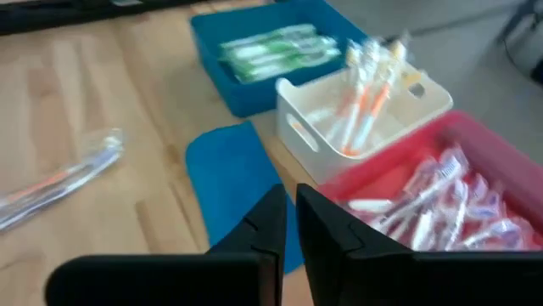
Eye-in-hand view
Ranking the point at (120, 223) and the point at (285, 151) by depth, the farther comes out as the point at (285, 151).
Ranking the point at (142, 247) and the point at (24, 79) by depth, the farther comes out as the point at (24, 79).
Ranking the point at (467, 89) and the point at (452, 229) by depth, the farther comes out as the point at (467, 89).
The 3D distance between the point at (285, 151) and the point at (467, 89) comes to 209.5 cm.
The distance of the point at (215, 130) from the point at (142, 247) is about 16.9 cm.
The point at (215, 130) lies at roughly 37.9 cm from the camera.
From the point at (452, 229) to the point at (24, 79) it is 60.0 cm.
